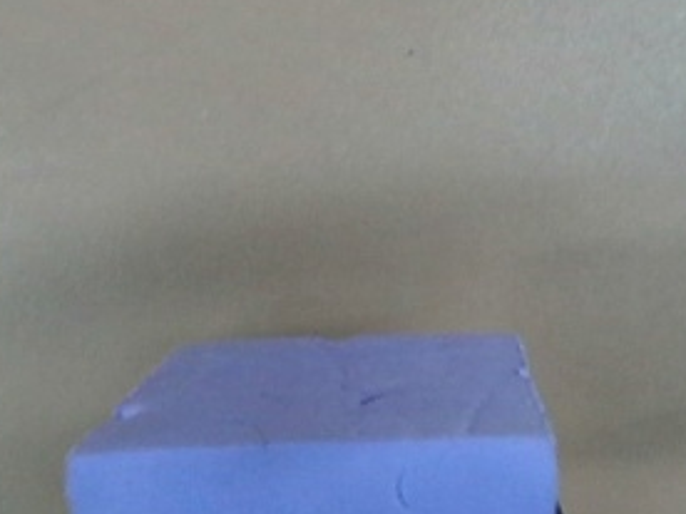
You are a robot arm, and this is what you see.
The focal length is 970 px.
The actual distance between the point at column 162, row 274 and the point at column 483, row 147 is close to 99 millimetres.
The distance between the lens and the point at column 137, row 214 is 283 millimetres.
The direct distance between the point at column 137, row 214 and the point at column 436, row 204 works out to 86 millimetres.
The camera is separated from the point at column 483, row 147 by 265 millimetres.
